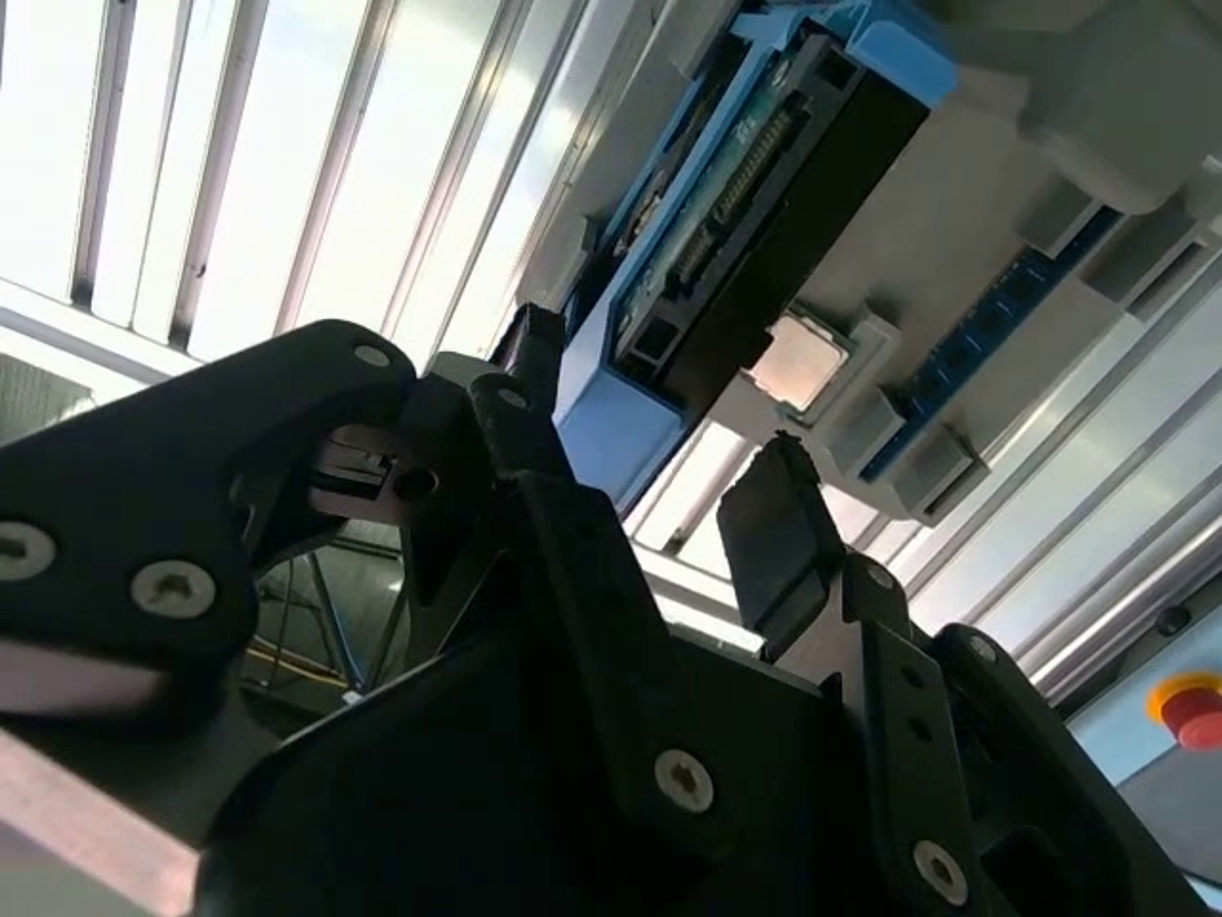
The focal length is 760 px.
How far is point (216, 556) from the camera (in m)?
0.066
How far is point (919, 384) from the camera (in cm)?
30.3
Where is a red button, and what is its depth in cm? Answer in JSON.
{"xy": [1194, 711], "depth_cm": 35.2}
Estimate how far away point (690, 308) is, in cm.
14.4
